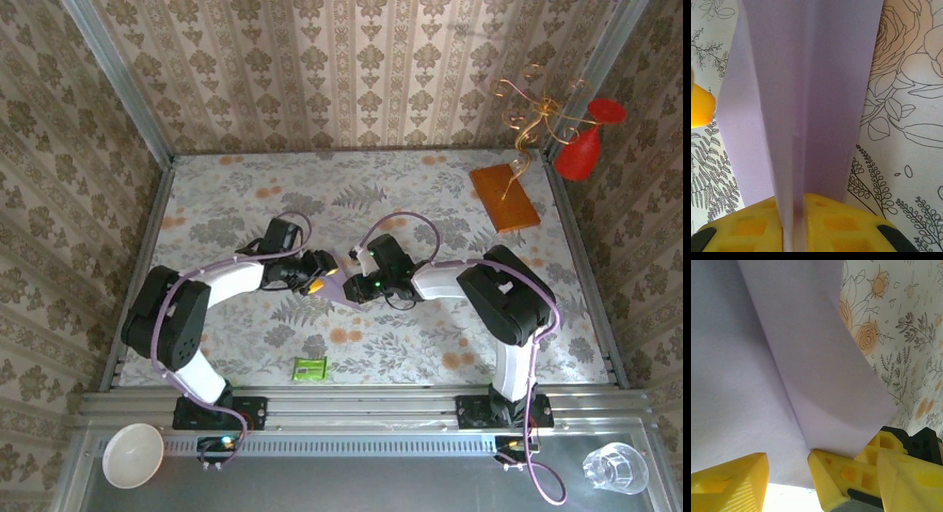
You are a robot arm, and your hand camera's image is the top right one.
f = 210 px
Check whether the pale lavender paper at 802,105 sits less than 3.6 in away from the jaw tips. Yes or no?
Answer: Yes.
